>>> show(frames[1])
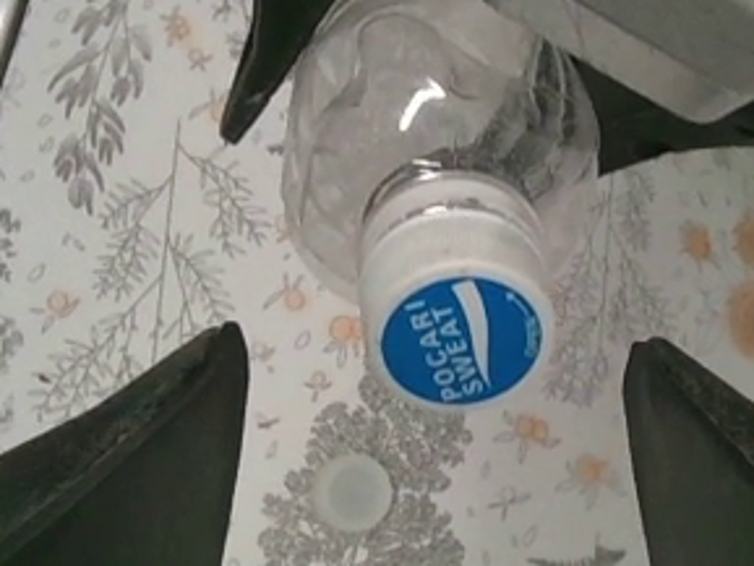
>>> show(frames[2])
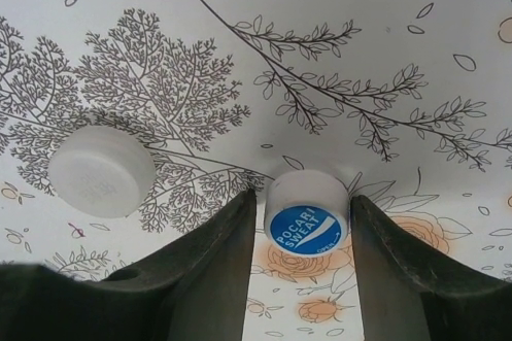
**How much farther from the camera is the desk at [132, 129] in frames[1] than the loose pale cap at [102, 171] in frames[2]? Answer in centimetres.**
30.9 centimeters.

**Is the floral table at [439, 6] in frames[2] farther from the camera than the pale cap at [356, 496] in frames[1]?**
No.

